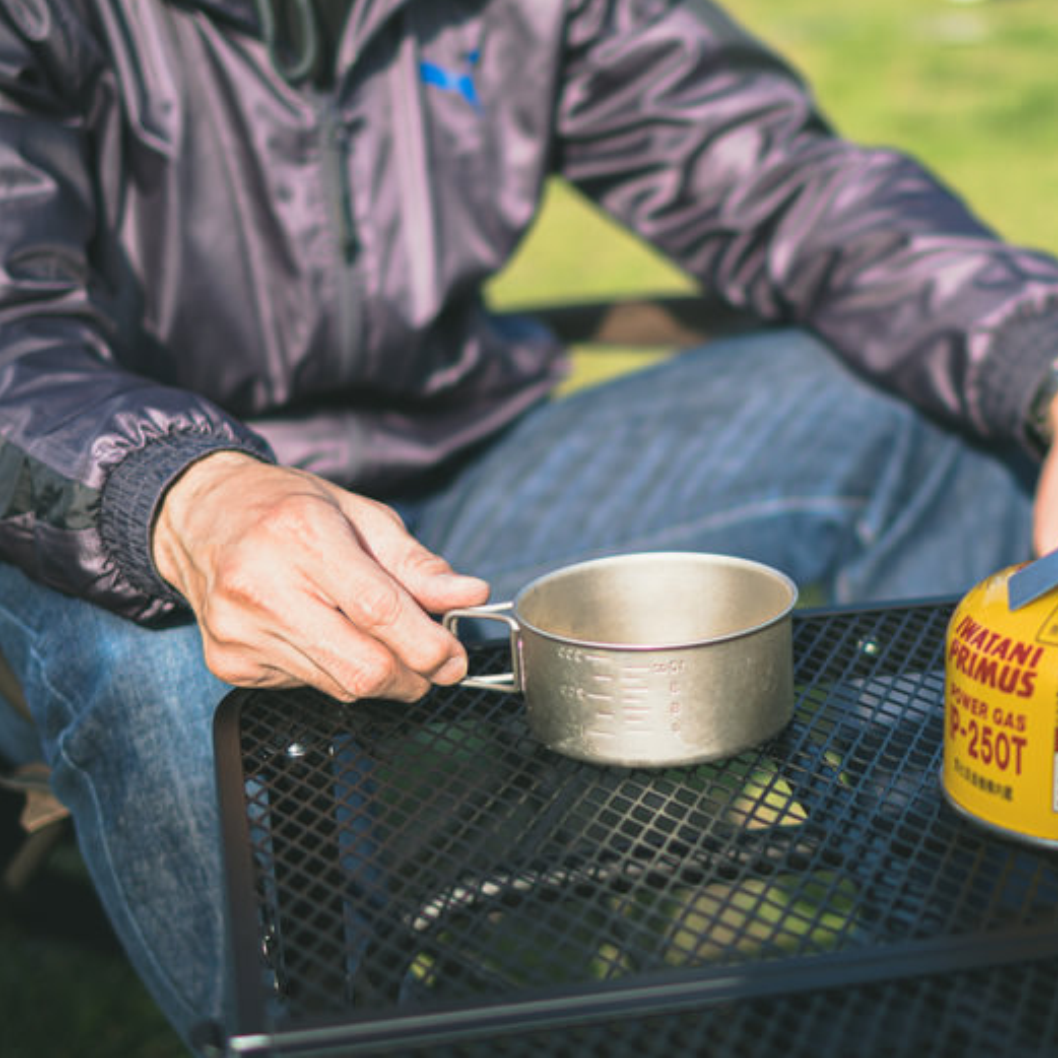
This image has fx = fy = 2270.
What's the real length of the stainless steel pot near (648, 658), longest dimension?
roughly 5.3 inches

